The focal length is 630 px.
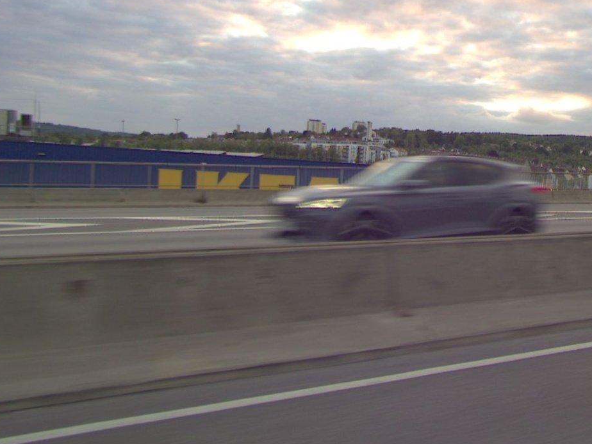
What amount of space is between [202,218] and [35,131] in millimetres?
52150

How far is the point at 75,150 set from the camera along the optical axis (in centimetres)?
5416

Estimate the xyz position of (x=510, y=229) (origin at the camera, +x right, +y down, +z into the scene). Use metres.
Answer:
(3.31, 0.12, 9.37)

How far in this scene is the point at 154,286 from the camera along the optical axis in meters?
5.32

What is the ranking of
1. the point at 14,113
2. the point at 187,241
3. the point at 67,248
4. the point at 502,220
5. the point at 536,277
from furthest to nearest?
the point at 14,113 → the point at 187,241 → the point at 67,248 → the point at 502,220 → the point at 536,277

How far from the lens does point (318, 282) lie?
5770 millimetres

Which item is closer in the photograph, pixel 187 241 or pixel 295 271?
pixel 295 271

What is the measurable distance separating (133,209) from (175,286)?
17094 millimetres

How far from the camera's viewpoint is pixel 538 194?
964 centimetres

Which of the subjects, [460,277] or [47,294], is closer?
[47,294]

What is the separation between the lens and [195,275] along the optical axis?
5447 mm

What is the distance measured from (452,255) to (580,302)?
1560 millimetres

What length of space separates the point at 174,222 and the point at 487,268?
1165 centimetres

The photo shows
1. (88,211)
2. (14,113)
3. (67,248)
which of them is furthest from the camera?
(14,113)

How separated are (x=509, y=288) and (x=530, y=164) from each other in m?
4.11

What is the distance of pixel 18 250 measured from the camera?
442 inches

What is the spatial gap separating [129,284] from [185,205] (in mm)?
17204

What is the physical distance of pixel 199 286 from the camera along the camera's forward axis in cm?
541

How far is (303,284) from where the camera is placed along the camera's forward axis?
5709 mm

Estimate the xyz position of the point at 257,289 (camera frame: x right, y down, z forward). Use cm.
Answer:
(-30, 55, 557)

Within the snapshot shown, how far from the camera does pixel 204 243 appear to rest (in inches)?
468

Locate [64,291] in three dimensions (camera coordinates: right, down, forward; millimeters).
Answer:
(-1647, 478, 5121)

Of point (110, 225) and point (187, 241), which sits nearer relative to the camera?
point (187, 241)
